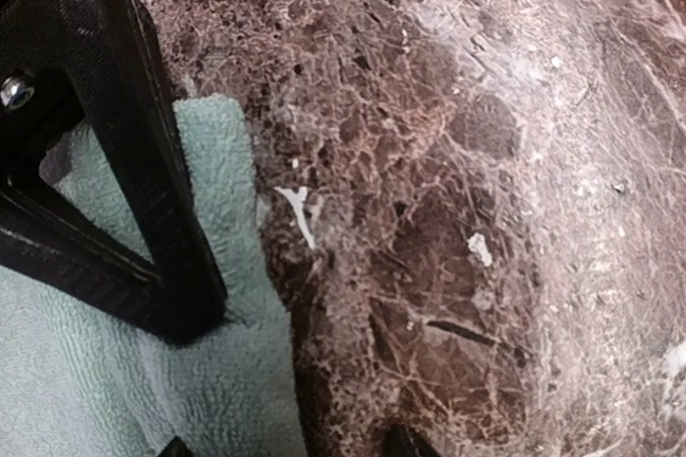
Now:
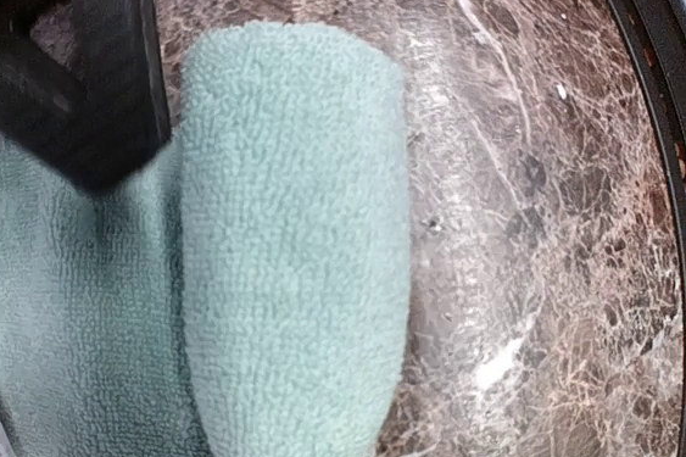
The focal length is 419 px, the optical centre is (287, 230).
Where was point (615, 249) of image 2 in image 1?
out of view
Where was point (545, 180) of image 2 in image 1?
out of view
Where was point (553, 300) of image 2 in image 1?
out of view
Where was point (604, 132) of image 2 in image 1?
out of view
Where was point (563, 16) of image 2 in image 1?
out of view
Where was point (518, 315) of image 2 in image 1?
out of view
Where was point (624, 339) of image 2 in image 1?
out of view
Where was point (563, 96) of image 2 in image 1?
out of view
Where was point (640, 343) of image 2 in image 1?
out of view
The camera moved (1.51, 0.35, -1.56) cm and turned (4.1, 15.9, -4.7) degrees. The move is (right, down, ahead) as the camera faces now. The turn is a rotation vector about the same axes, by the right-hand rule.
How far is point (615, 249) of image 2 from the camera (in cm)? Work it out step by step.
Match in image 1: out of view, so can't triangulate
Estimated depth ~ 10.6 cm
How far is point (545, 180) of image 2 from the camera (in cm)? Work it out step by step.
Match in image 1: out of view, so can't triangulate
Estimated depth ~ 11.1 cm
